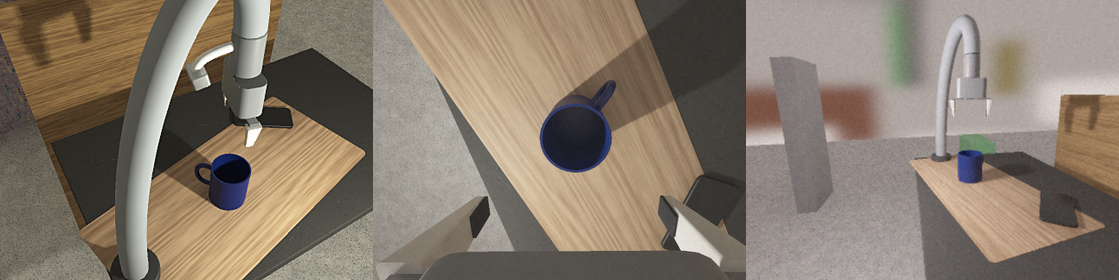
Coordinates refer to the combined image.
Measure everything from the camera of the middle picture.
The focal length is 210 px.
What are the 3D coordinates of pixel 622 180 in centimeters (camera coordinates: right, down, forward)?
(10.6, 6.6, 34.6)

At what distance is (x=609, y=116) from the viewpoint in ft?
1.036

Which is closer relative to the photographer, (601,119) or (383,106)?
(601,119)

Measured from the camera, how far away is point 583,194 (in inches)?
14.15

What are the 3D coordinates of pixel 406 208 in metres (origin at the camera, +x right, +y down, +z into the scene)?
(-0.881, 0.398, 1.328)

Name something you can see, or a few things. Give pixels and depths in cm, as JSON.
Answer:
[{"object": "mug", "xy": [578, 131], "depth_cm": 32.3}, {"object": "phone", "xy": [706, 203], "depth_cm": 33.6}]

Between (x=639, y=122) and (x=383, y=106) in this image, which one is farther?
(x=383, y=106)

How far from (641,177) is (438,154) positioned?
1156 millimetres

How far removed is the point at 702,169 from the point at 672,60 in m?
0.178

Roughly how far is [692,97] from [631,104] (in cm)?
8.9

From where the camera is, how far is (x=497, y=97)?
1.059 feet

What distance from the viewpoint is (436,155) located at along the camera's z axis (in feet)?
3.955

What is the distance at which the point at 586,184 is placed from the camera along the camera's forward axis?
1.160 feet

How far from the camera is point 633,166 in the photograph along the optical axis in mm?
336

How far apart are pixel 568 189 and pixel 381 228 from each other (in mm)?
1558

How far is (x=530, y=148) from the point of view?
0.343 metres

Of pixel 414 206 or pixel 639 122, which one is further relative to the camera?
pixel 414 206

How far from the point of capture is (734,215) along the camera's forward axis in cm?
34.9
